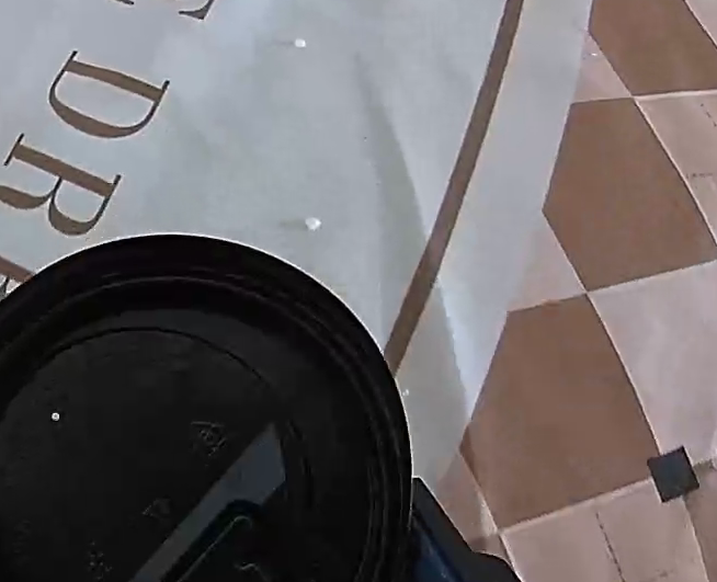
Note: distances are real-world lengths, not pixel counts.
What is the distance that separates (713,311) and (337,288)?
11.0 cm

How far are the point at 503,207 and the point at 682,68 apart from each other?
0.286ft

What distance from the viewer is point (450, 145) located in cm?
17.1

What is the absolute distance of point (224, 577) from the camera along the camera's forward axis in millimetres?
111

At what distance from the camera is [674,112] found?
7.36 inches

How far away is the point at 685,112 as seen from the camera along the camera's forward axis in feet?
0.616

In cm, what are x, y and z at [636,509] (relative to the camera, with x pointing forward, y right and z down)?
(16.1, 7.6, 5.4)

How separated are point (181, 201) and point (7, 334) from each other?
5.9cm

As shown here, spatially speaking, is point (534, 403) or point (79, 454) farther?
point (534, 403)

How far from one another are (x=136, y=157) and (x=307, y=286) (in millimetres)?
63

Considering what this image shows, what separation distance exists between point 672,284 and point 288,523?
0.124 m

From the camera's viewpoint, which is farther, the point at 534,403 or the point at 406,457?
the point at 534,403

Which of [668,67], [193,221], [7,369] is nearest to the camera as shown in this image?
[7,369]

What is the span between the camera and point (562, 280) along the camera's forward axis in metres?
0.169

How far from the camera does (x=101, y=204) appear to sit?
15.4 centimetres

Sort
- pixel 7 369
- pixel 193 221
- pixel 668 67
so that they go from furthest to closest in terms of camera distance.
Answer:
pixel 668 67 > pixel 193 221 > pixel 7 369

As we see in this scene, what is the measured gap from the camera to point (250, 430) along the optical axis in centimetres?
12.0

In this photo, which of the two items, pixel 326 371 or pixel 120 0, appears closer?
pixel 326 371

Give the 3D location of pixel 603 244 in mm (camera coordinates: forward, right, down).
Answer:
(173, 67, -12)

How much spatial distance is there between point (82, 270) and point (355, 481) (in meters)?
0.064

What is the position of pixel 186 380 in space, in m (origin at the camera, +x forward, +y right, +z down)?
(0.120, -0.031, 0.016)

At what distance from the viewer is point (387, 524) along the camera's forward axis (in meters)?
0.118

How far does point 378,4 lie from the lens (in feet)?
0.580
